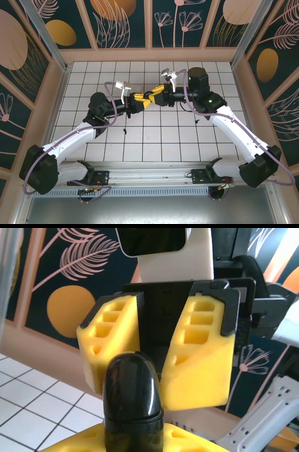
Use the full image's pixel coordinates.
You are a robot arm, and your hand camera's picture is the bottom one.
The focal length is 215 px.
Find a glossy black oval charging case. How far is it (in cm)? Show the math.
Position in the image: (132, 391)
Edges: (104, 419), (163, 416)
Size in pixels = sqrt((163 - 104)**2 + (419 - 416)**2) = 59 px
Physical size ~ 1.9 cm
Depth = focal length * physical size / size in pixels = 215 * 1.9 / 59 = 6.9 cm
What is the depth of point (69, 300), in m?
0.717
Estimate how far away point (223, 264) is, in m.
0.197
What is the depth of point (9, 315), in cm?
76.3
